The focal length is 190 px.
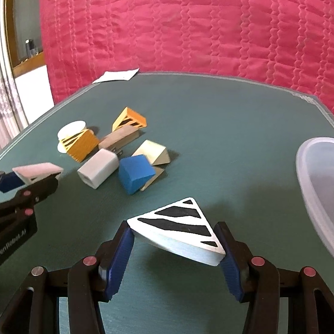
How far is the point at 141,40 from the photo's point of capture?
560 millimetres

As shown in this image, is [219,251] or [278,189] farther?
[278,189]

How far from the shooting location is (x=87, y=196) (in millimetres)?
191

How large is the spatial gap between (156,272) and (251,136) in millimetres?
232

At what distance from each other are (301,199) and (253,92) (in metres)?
0.348

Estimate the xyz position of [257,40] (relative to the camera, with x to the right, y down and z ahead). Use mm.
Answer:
(292, -424, 449)

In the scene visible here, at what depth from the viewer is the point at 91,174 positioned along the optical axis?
18.9 centimetres

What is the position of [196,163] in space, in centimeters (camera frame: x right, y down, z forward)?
(3.5, -0.4, 22.1)

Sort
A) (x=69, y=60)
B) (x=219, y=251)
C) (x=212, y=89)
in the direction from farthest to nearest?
1. (x=69, y=60)
2. (x=212, y=89)
3. (x=219, y=251)

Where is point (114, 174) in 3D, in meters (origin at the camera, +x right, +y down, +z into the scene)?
(-0.062, 0.009, 0.214)

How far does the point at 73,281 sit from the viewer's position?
5.7 centimetres

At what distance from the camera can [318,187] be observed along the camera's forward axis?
17.4cm

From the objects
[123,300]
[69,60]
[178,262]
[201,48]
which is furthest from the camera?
[69,60]

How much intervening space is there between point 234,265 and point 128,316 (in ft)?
0.300

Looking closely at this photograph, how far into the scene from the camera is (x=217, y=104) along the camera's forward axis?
1.155ft

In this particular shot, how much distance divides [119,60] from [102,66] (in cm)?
8.8

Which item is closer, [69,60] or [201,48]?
[201,48]

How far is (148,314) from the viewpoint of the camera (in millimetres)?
101

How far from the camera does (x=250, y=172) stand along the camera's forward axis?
0.204m

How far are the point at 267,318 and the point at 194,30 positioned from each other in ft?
2.258

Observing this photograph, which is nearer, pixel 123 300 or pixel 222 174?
pixel 123 300

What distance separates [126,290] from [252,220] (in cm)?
12.7

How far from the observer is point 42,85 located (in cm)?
120.1
